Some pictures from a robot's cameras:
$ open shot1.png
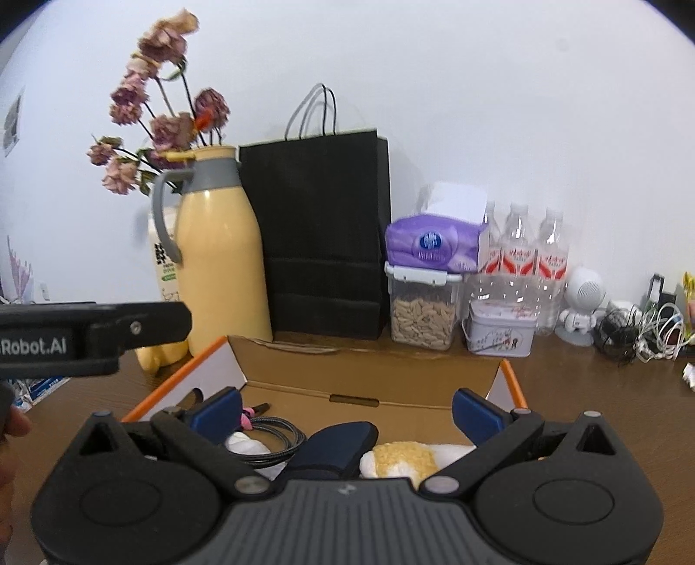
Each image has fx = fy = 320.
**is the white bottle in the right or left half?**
Right.

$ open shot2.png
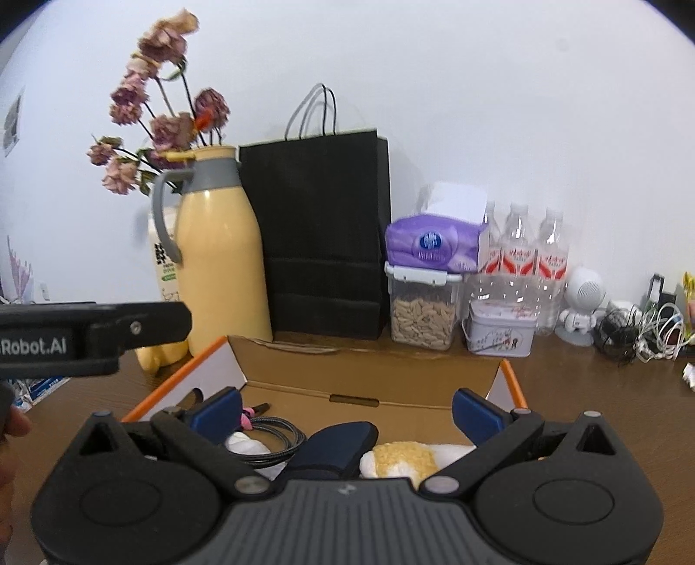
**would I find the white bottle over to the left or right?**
Right.

